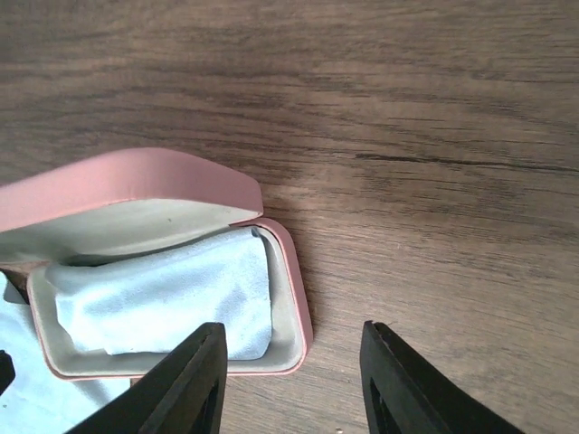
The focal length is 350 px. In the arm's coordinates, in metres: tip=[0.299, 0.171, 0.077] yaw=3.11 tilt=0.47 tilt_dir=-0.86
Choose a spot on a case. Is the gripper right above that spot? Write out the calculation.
Case: pixel (125, 203)
Going straight down, the gripper lands at: (341, 280)
Gap right in the image ≈ -0.039 m
Gap up in the image ≈ 0.039 m
Image right, in the arm's axes = (cos(yaw), sin(yaw)) = (cos(3.11), sin(3.11)) = (-1.000, 0.032)
Image up, in the arm's axes = (-sin(yaw), cos(yaw)) = (-0.032, -1.000)
Move = gap right × image right + gap up × image up = -0.039 × (-1.000, 0.032) + 0.039 × (-0.032, -1.000) = (0.038, -0.040) m
New position = tip + move = (0.299, 0.171) + (0.038, -0.040) = (0.337, 0.131) m
Distance to move = √(0.038² + (-0.040)²) = 0.055 m
Lined up (within 0.02 m)? 0.055 ≥ 0.02, so no
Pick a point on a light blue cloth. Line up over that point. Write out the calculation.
Light blue cloth: pixel (139, 305)
Going straight down, the gripper lands at: (341, 280)
Gap right in the image ≈ -0.104 m
Gap up in the image ≈ -0.020 m
Image right, in the arm's axes = (cos(yaw), sin(yaw)) = (cos(3.11), sin(3.11)) = (-1.000, 0.032)
Image up, in the arm's axes = (-sin(yaw), cos(yaw)) = (-0.032, -1.000)
Move = gap right × image right + gap up × image up = -0.104 × (-1.000, 0.032) + (-0.020) × (-0.032, -1.000) = (0.105, 0.017) m
New position = tip + move = (0.299, 0.171) + (0.105, 0.017) = (0.404, 0.188) m
Distance to move = √(0.105² + 0.017²) = 0.106 m
Lined up already (within 0.02 m)? 0.106 ≥ 0.02, so no
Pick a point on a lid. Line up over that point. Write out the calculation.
Lid: pixel (146, 199)
Going straight down, the gripper lands at: (341, 280)
Gap right in the image ≈ -0.033 m
Gap up in the image ≈ 0.040 m
Image right, in the arm's axes = (cos(yaw), sin(yaw)) = (cos(3.11), sin(3.11)) = (-1.000, 0.032)
Image up, in the arm's axes = (-sin(yaw), cos(yaw)) = (-0.032, -1.000)
Move = gap right × image right + gap up × image up = -0.033 × (-1.000, 0.032) + 0.040 × (-0.032, -1.000) = (0.032, -0.041) m
New position = tip + move = (0.299, 0.171) + (0.032, -0.041) = (0.331, 0.130) m
Distance to move = √(0.032² + (-0.041)²) = 0.052 m
Lined up already (within 0.02 m)? 0.052 ≥ 0.02, so no
